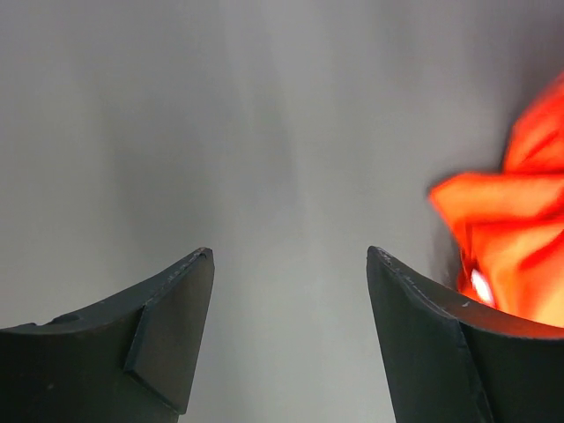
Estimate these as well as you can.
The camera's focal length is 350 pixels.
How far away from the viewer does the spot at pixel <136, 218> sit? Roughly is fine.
26 centimeters

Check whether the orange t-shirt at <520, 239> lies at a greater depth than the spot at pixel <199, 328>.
Yes

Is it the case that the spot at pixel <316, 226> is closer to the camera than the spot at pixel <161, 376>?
No

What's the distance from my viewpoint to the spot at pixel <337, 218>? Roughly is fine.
29 centimeters

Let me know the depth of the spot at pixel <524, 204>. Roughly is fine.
28 centimeters

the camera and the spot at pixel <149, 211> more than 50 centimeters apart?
No

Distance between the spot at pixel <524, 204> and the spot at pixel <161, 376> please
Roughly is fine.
30 centimeters

